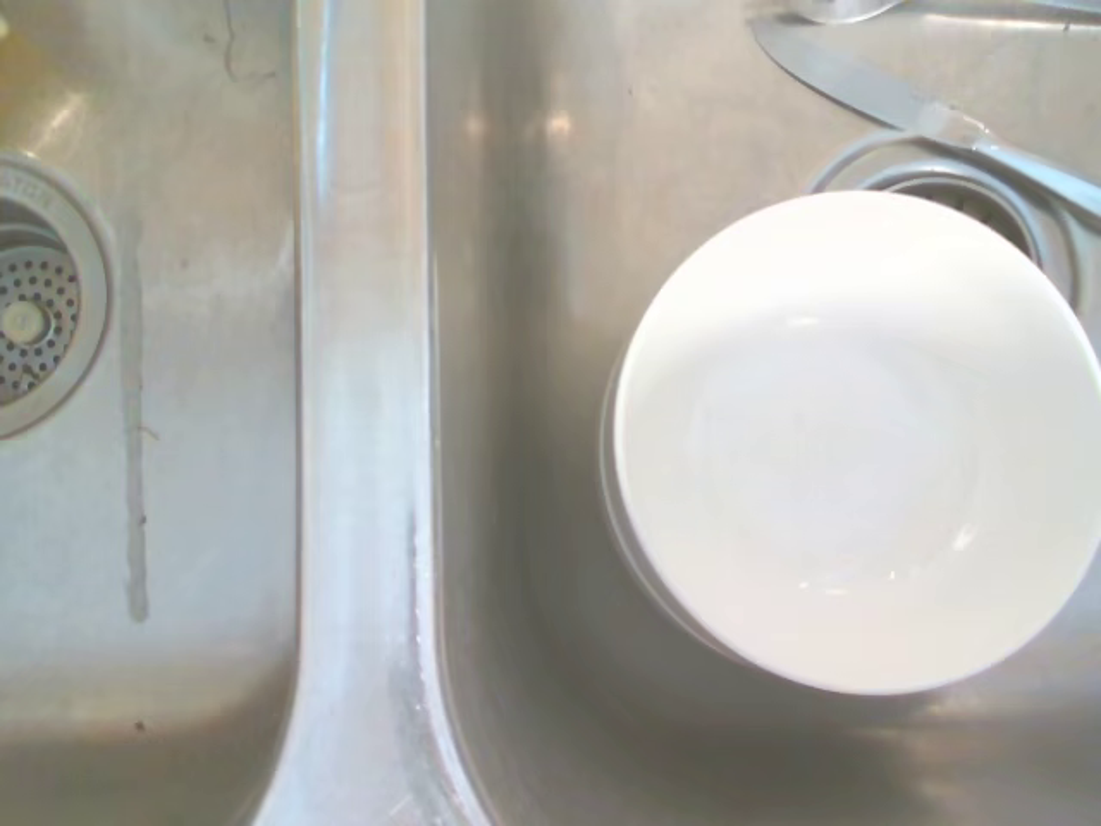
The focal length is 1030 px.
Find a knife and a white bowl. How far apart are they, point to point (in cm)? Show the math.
Knife: pixel (912, 112), depth ≈ 40.9 cm
White bowl: pixel (852, 439), depth ≈ 32.0 cm
Difference across the image ≈ 13.6 cm
Depth difference = 40.9 - 32.0 = 8.9 cm
Straight-line distance = √(difference across the image² + depth difference²) = √(13.6² + 8.9²) = 16.3 cm
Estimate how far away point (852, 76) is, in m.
0.409
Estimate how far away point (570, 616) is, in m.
0.397
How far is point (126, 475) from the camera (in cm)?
40.0
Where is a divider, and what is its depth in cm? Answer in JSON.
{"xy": [363, 415], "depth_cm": 22.8}
